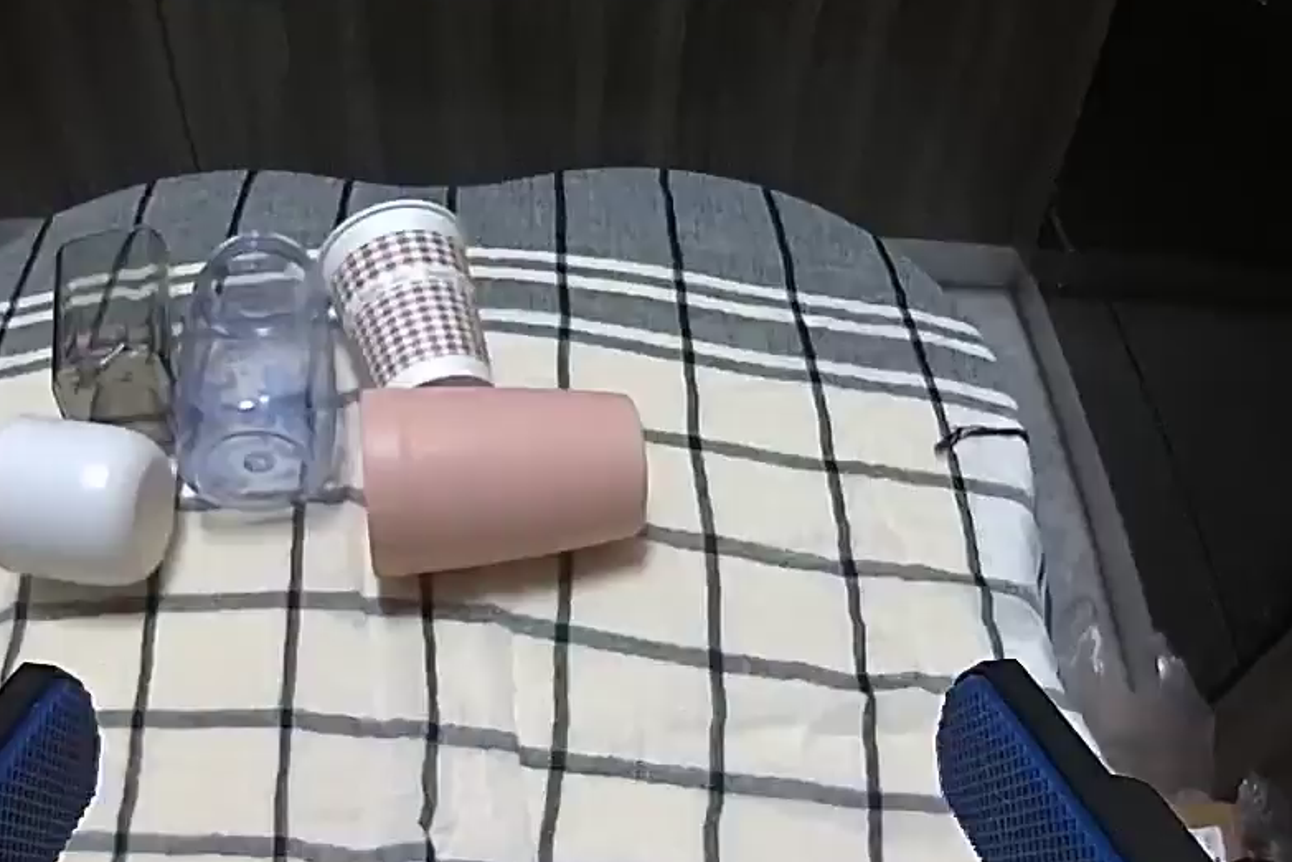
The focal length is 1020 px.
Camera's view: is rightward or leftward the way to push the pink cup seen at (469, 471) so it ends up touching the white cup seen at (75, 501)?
leftward

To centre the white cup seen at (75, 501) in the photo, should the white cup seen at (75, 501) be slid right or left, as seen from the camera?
right

